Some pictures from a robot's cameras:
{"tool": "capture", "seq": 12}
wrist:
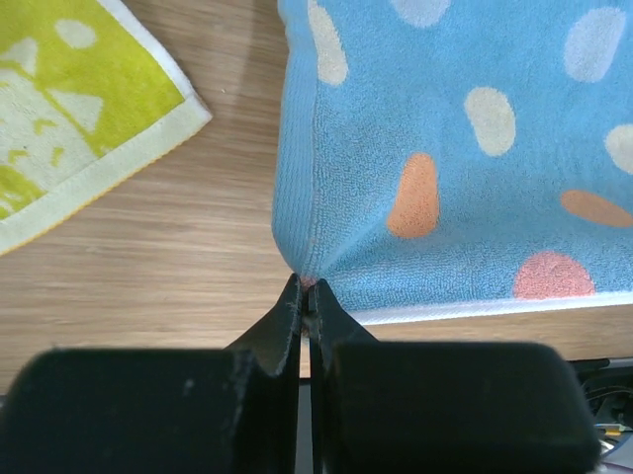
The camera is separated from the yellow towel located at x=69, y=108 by 0.180 metres.
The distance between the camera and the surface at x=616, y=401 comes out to 0.423 metres.
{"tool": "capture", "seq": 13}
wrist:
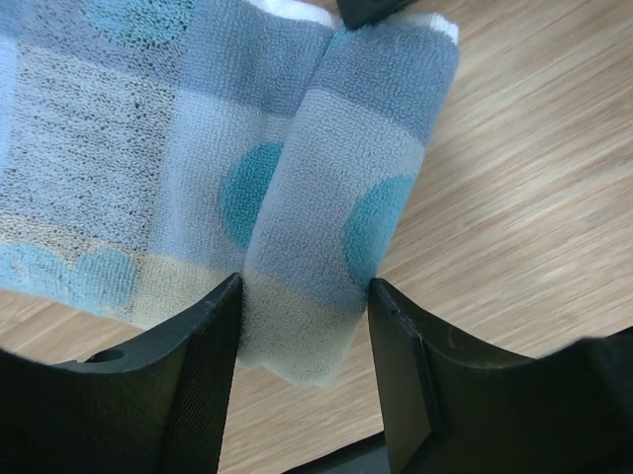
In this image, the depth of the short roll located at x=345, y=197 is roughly 0.129 metres.
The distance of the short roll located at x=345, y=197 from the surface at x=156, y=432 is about 0.087 metres.
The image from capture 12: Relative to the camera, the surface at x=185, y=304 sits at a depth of 0.239 metres.
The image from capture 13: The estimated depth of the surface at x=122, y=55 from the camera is 0.137 metres.
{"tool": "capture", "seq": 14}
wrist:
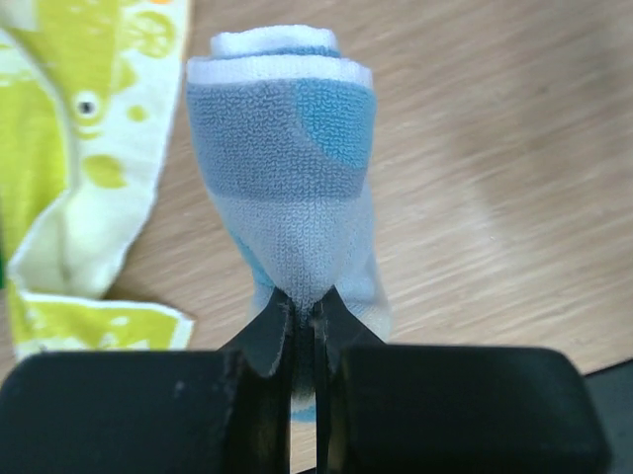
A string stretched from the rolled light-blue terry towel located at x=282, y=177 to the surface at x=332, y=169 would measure 0.015 metres.
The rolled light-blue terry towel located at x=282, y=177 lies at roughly 0.109 metres from the camera.
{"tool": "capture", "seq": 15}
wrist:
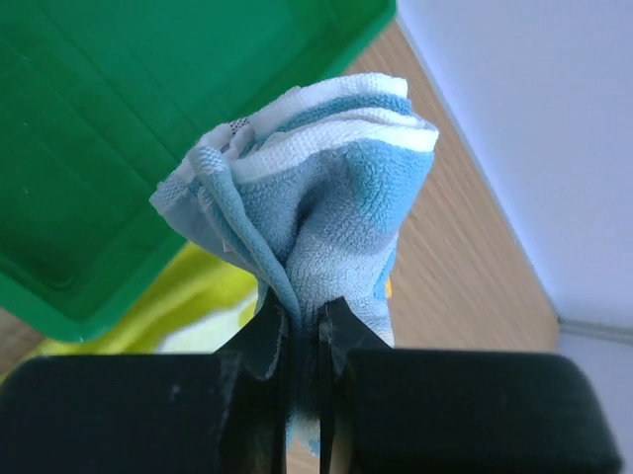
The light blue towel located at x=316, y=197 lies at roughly 0.109 metres from the camera.
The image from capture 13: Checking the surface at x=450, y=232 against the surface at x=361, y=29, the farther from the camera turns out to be the surface at x=450, y=232.
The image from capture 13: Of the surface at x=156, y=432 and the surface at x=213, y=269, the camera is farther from the surface at x=213, y=269.
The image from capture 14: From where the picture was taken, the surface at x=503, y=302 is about 0.334 metres away.
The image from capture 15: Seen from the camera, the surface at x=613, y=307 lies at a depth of 0.761 metres.
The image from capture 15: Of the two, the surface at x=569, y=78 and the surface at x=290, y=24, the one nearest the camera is the surface at x=290, y=24.
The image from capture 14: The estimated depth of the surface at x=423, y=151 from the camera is 0.318 metres.
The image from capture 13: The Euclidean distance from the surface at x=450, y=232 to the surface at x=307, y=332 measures 0.068 metres.
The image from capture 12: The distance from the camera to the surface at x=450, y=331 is 0.317 metres.
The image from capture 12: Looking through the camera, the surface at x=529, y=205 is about 0.214 metres away.
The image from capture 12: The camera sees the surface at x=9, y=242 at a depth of 0.191 metres.
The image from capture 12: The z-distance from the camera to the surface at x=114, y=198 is 0.204 metres.
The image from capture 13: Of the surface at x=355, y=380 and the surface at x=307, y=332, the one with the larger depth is the surface at x=355, y=380.
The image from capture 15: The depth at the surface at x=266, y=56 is 0.325 metres.
